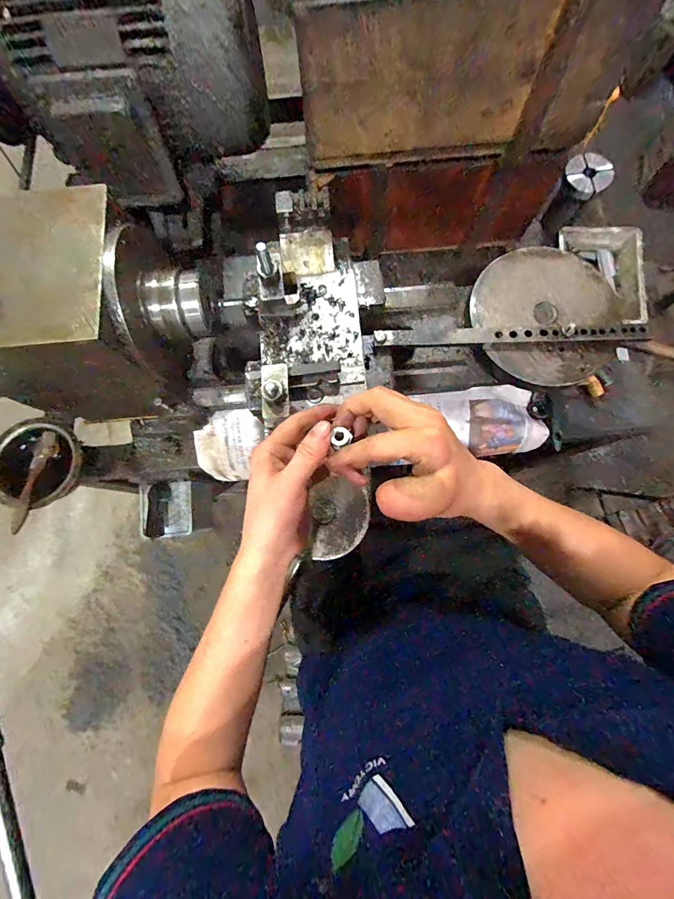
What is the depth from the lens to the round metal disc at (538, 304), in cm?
45.7
